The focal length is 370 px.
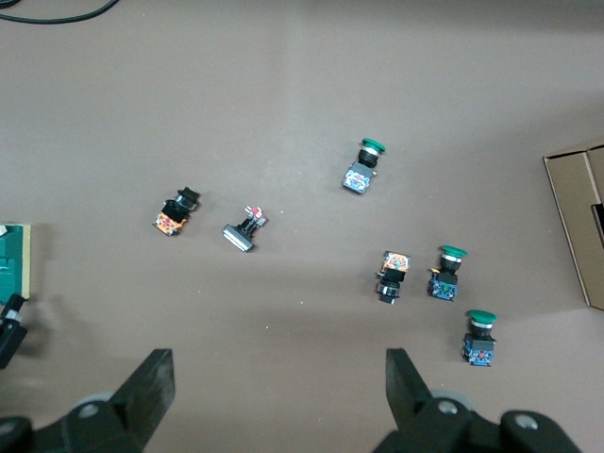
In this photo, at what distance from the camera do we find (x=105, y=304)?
58.2 cm

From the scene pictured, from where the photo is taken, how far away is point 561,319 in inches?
22.16

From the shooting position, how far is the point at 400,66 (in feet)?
1.826

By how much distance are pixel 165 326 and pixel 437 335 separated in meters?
0.430

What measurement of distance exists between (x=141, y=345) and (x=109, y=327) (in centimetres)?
6.0

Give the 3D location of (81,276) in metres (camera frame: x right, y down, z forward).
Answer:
(-0.357, 0.079, 0.581)

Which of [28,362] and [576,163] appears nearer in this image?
[576,163]

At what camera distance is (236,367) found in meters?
0.579

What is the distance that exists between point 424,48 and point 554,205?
1.027ft

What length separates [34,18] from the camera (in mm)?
569

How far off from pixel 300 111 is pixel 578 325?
1.783ft

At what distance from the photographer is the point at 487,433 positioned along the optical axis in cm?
10.0

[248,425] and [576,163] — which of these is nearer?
[576,163]

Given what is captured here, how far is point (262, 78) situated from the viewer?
56.3 cm

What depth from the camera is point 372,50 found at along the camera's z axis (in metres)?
0.557

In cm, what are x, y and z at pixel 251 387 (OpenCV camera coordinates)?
(-8.4, 25.4, 58.0)
